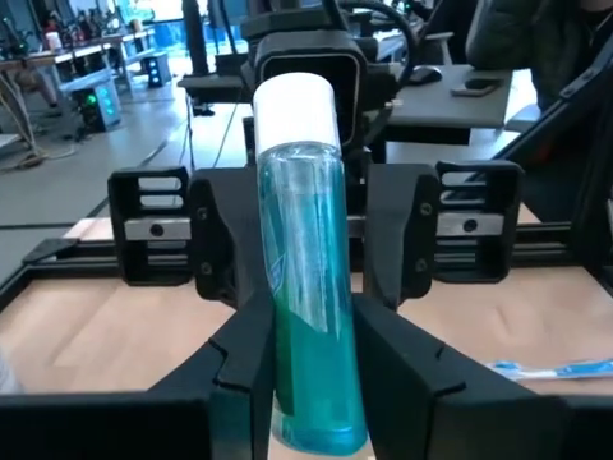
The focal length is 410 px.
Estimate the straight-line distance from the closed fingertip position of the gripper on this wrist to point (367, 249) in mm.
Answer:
35

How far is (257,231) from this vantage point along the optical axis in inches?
5.61

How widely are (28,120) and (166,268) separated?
4.53 metres

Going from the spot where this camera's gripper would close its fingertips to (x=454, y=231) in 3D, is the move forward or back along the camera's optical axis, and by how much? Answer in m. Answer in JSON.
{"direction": "forward", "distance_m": 0.087}

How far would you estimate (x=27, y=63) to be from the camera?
143.48 inches

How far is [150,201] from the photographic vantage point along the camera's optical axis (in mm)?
193

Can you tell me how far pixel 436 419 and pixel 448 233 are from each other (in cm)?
14.6

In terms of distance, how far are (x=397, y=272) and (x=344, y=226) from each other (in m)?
0.03

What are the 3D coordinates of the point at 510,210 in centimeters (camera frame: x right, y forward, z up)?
(9.0, 19.1, 0.9)

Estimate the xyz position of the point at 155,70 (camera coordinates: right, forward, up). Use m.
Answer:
(-1.991, 5.289, 2.087)

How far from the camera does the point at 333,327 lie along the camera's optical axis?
0.09 m

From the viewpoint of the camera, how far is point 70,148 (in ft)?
12.77

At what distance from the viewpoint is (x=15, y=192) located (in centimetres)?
306.6

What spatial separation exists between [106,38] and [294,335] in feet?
17.93

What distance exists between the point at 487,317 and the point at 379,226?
1.165 feet

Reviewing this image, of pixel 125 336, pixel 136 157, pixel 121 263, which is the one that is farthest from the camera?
pixel 136 157

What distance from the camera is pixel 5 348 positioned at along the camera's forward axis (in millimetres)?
436

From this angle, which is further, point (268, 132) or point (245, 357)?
point (268, 132)

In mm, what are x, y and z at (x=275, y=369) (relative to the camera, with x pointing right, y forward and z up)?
(-7, 90, -31)

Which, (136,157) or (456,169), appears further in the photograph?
(136,157)

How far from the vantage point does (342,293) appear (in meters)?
0.10

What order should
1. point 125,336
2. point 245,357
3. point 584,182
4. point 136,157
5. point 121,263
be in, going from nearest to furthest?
point 245,357 → point 121,263 → point 125,336 → point 584,182 → point 136,157

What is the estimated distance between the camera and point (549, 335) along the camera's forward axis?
1.383ft

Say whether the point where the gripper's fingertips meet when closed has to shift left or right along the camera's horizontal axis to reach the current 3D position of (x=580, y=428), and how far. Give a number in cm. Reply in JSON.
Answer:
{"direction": "right", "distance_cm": 2.3}

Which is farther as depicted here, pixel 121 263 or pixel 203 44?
pixel 203 44

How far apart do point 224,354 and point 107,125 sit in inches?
193.16

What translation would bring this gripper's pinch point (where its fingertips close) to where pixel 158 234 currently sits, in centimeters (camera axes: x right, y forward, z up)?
(-7.1, 7.9, 1.8)
